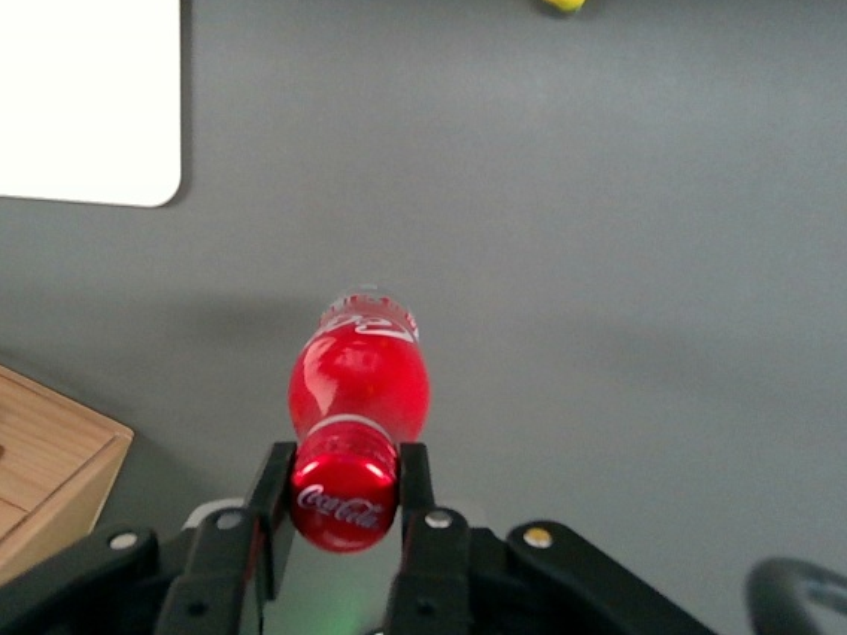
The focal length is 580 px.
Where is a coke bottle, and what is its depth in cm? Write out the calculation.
Pixel: (358, 395)
Endpoints: (291, 418), (424, 418)
Size in the image = 424 - 291 = 133 px
Actual size ≈ 4.1 cm
Distance from the camera = focal length · actual size / size in the image = 580 · 4.1 / 133 = 17.9 cm
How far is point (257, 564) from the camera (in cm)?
10.9
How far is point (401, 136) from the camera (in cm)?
56.2
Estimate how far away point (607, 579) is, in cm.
9.0
